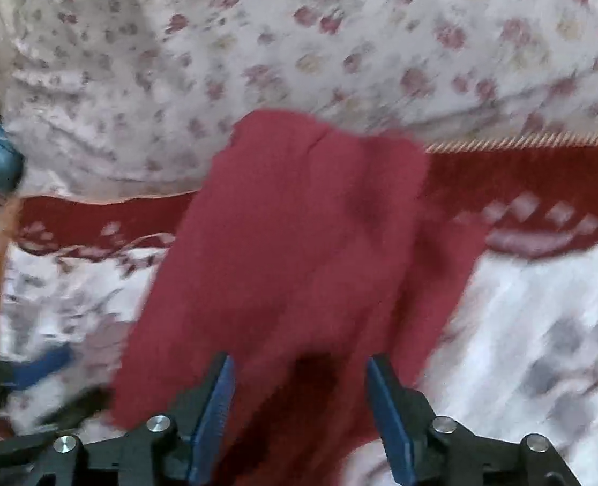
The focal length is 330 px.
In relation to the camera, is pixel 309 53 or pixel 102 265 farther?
pixel 102 265

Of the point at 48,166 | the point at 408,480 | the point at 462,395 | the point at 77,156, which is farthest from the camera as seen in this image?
the point at 48,166

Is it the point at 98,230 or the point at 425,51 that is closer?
the point at 425,51

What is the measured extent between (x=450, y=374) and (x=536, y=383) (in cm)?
5.3

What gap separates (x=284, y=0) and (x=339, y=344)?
32.9cm

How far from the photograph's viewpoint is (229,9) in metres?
0.296

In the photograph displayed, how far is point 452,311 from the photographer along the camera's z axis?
0.166 meters

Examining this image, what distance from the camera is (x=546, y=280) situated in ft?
0.563

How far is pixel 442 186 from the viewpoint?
10.63 inches

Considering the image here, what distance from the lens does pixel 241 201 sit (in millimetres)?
214

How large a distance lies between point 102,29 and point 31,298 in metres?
0.497

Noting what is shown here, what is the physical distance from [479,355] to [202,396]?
157mm

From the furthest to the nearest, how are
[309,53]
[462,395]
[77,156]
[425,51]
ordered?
1. [77,156]
2. [309,53]
3. [425,51]
4. [462,395]

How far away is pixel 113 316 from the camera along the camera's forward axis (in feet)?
1.043

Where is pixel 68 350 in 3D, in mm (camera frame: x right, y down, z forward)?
(-177, 78, 197)

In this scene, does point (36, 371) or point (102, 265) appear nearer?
point (36, 371)

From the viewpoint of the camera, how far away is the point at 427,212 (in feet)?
0.828

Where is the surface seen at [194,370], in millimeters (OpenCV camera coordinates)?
(-61, 73, 174)

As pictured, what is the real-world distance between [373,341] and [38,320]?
0.580m

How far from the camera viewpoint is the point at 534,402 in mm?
130

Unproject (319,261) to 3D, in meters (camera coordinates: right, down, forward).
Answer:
(0.011, 0.010, 0.180)

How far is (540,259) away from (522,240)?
0.068 ft

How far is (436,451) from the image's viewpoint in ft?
0.210
